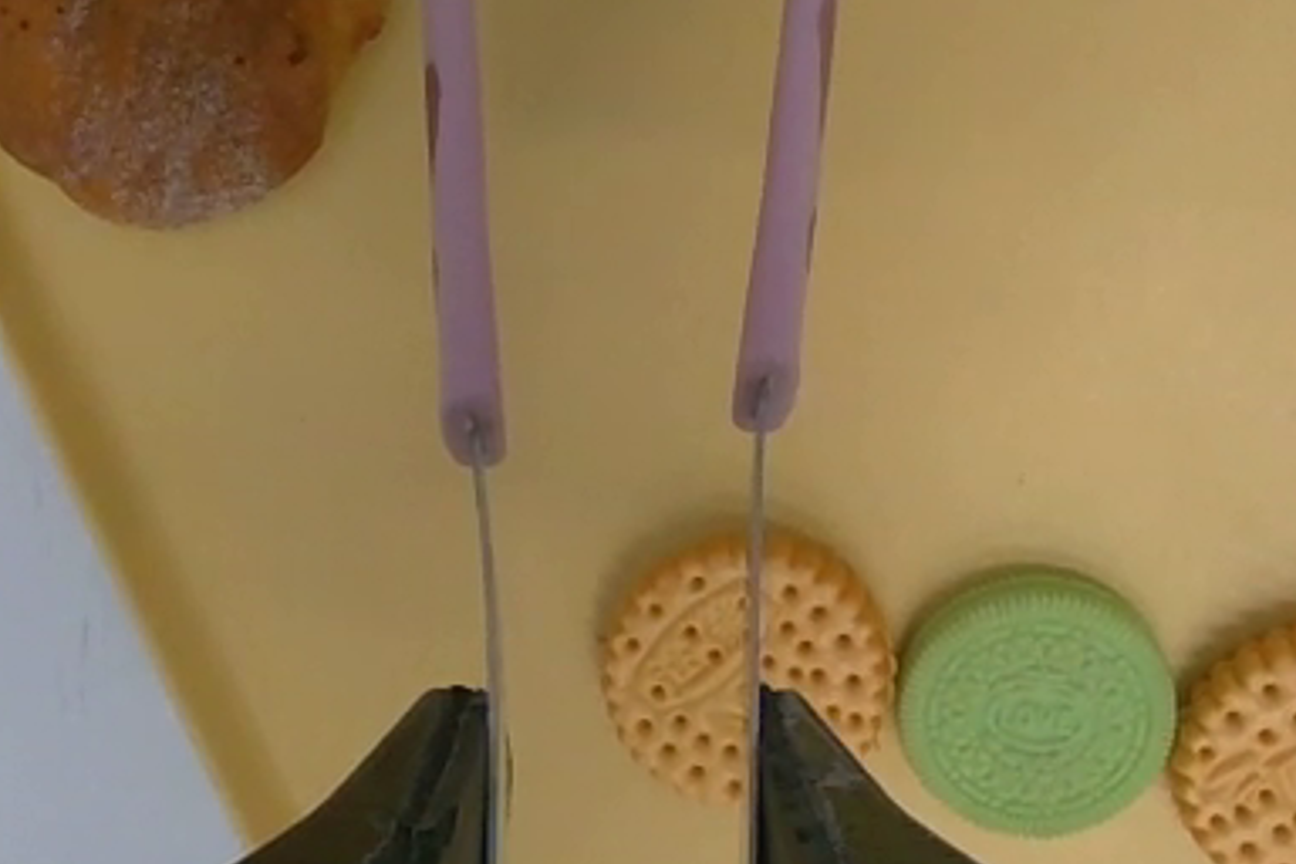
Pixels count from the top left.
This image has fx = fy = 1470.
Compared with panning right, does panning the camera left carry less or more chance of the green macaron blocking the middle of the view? less
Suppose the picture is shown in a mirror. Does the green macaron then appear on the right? no
